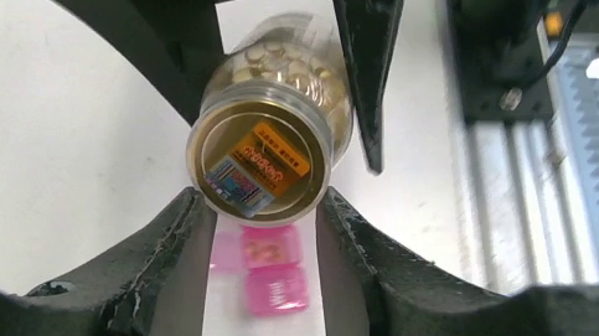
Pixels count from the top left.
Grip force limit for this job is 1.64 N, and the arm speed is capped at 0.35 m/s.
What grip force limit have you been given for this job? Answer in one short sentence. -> The grip force limit is 1.64 N.
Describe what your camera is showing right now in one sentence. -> Black gripper fingers are around a clear container of small beige pieces with an orange and blue label on its end, above a pale surface with pink items on it.
Robot, how far are your fingertips from the point at (274, 287)? Don't use digits. -> eighteen centimetres
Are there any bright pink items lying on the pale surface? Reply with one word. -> Yes
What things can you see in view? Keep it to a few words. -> Clear container, pink items, black gripper fingers, metal rods
